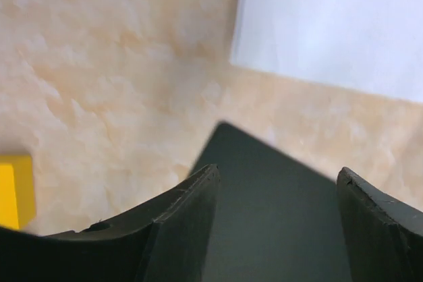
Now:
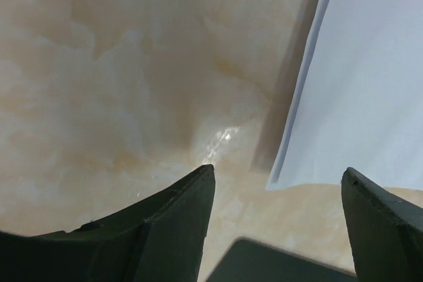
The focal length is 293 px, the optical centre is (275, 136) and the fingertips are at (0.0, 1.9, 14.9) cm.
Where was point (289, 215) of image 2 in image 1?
[264, 105]
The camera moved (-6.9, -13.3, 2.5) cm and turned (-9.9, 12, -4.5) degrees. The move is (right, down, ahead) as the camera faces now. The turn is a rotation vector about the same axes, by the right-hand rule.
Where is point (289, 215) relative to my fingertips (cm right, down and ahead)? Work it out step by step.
Same point in image 1: (264, 105)
Lens distortion: small
Corrected for the turn = (264, 105) rotated by (9.9, -12, 4.5) degrees = (204, 47)
Disparity in y = 47 − 215 = -168 px
Pixels from centre = 47 − 136 = -89 px
Depth = (focal length × move down − pixels from centre × move ahead) ÷ disparity = (293 × (-13.3) − (-89) × 2.5) ÷ (-168) = (-3896.9 − (-222.5)) ÷ (-168) = -3674.4 ÷ (-168) = 21.9 cm
Right of the camera = (x − centre x) × depth ÷ focal length = (289 − 275) × 21.9 ÷ 293 = 1.0 cm
Down from the camera = (y − centre y) × depth ÷ focal length = (215 − 136) × 21.9 ÷ 293 = 5.9 cm
From the fingertips = (right, down, depth) − fingertips = (1.0, 5.9, 21.9) − (0.0, 1.9, 14.9) = (1.0, 4.0, 7.0) cm
Between the fingers? no
